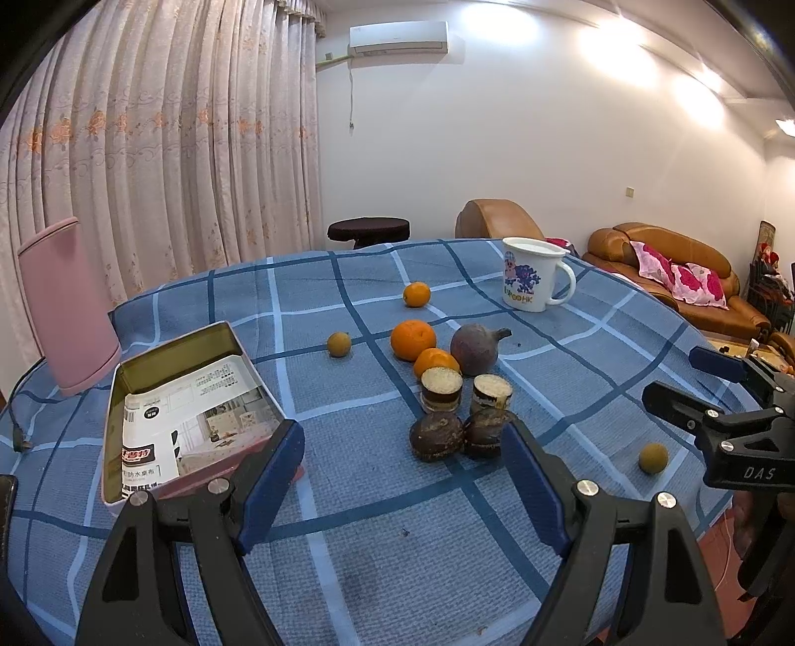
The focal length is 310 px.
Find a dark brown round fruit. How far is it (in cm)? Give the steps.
Pixel: (435, 436)
Edges: (409, 437), (462, 437)
Apparent span = 462 − 409 = 53 px
Actual span ≈ 3.7 cm
Distance = focal length × actual span / apparent span = 310 × 3.7 / 53 = 21.6 cm
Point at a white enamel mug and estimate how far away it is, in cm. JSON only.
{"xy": [531, 261], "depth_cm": 38.8}
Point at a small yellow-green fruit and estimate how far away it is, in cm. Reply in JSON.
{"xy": [650, 463], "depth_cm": 16.7}
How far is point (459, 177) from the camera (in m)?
2.284
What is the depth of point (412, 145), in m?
2.187
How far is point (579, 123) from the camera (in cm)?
179.7
